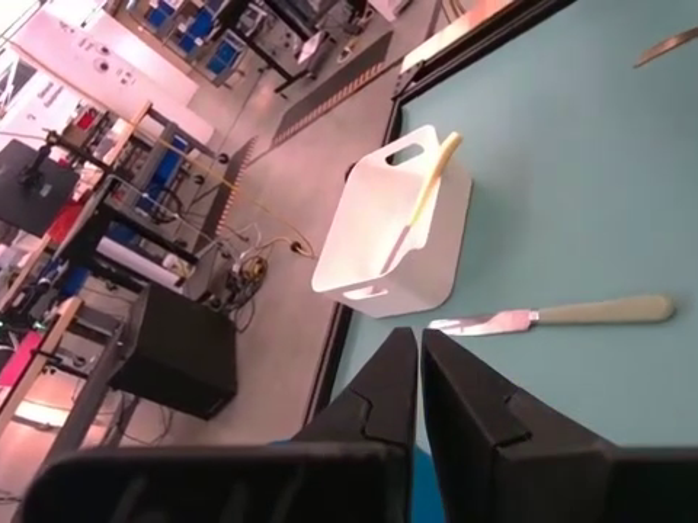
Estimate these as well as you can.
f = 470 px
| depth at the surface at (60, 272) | 300 cm |
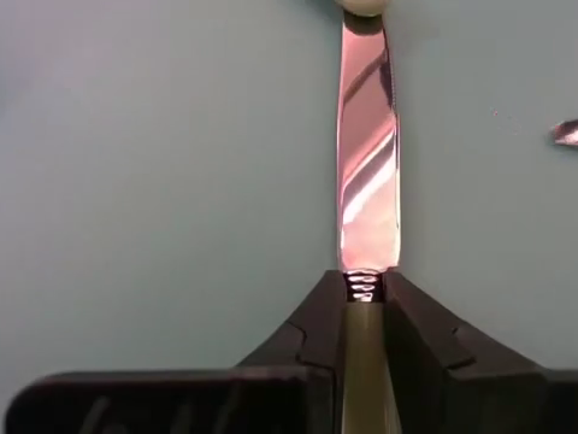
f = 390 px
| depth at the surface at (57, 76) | 13 cm |
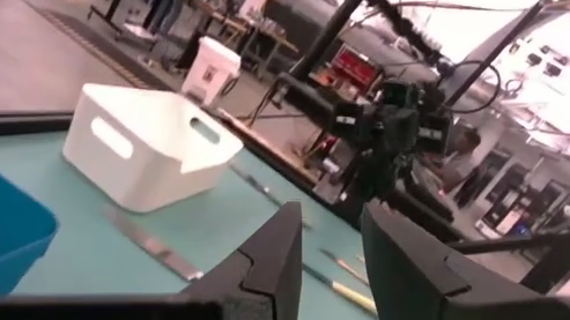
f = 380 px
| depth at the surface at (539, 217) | 407 cm |
